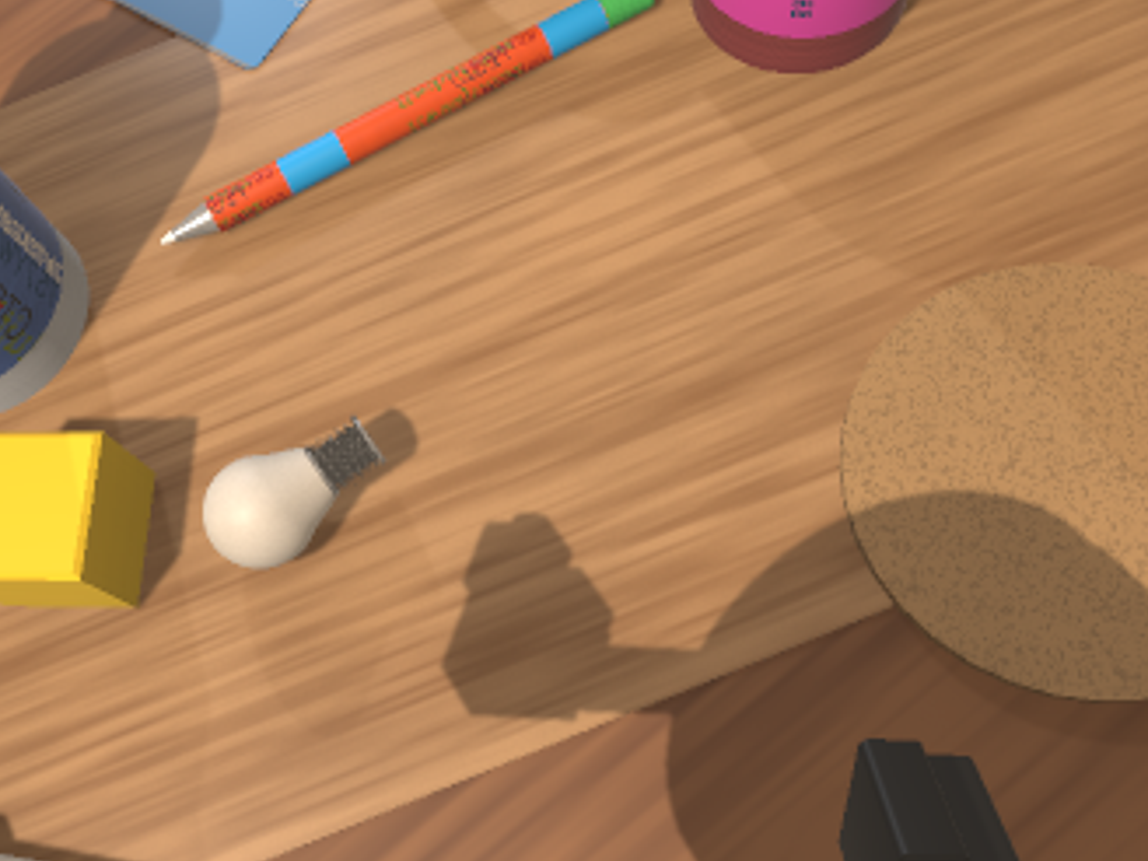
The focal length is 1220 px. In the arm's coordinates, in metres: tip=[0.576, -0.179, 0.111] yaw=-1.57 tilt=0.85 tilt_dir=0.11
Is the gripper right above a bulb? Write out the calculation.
Bulb: pixel (281, 498)
Spot straight below the gripper: (524, 819)
Offset right in the picture: about -0.051 m
Offset up in the picture: about 0.066 m
Picture right, in the arm's axes = (cos(yaw), sin(yaw)) = (cos(-1.57), sin(-1.57)) = (0.001, -1.000)
Picture up, in the arm's axes = (-sin(yaw), cos(yaw)) = (1.000, 0.001)
Move = offset right * picture right + offset up * picture up = -0.051 * (0.001, -1.000) + 0.066 * (1.000, 0.001) = (0.066, 0.051) m
Goal = tip + move = (0.576, -0.179) + (0.066, 0.051) = (0.642, -0.128) m
Distance to move = sqrt(0.066^2 + 0.051^2) = 0.083 m
Lined up (within 0.02 m)? 0.083 >= 0.02, so no
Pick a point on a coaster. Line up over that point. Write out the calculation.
Coaster: pixel (1083, 484)
Spot straight below the gripper: (524, 819)
Offset right in the picture: about 0.122 m
Offset up in the picture: about 0.071 m
Picture right, in the arm's axes = (cos(yaw), sin(yaw)) = (cos(-1.57), sin(-1.57)) = (0.001, -1.000)
Picture up, in the arm's axes = (-sin(yaw), cos(yaw)) = (1.000, 0.001)
Move = offset right * picture right + offset up * picture up = 0.122 * (0.001, -1.000) + 0.071 * (1.000, 0.001) = (0.071, -0.122) m
Goal = tip + move = (0.576, -0.179) + (0.071, -0.122) = (0.647, -0.301) m
Distance to move = sqrt(0.071^2 + (-0.122)^2) = 0.141 m
Lined up already (within 0.02 m)? 0.141 >= 0.02, so no
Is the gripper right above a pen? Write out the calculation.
Pen: pixel (418, 106)
Spot straight below the gripper: (524, 819)
Offset right in the picture: about -0.027 m
Offset up in the picture: about 0.174 m
Picture right, in the arm's axes = (cos(yaw), sin(yaw)) = (cos(-1.57), sin(-1.57)) = (0.001, -1.000)
Picture up, in the arm's axes = (-sin(yaw), cos(yaw)) = (1.000, 0.001)
Move = offset right * picture right + offset up * picture up = -0.027 * (0.001, -1.000) + 0.174 * (1.000, 0.001) = (0.174, 0.027) m
Goal = tip + move = (0.576, -0.179) + (0.174, 0.027) = (0.750, -0.152) m
Distance to move = sqrt(0.174^2 + 0.027^2) = 0.176 m
Lined up (within 0.02 m)? 0.176 >= 0.02, so no
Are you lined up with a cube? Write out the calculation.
Cube: pixel (47, 519)
Spot straight below the gripper: (524, 819)
Offset right in the picture: about -0.100 m
Offset up in the picture: about 0.059 m
Picture right, in the arm's axes = (cos(yaw), sin(yaw)) = (cos(-1.57), sin(-1.57)) = (0.001, -1.000)
Picture up, in the arm's axes = (-sin(yaw), cos(yaw)) = (1.000, 0.001)
Move = offset right * picture right + offset up * picture up = -0.100 * (0.001, -1.000) + 0.059 * (1.000, 0.001) = (0.059, 0.100) m
Goal = tip + move = (0.576, -0.179) + (0.059, 0.100) = (0.635, -0.079) m
Distance to move = sqrt(0.059^2 + 0.100^2) = 0.116 m
Lined up (within 0.02 m)? 0.116 >= 0.02, so no
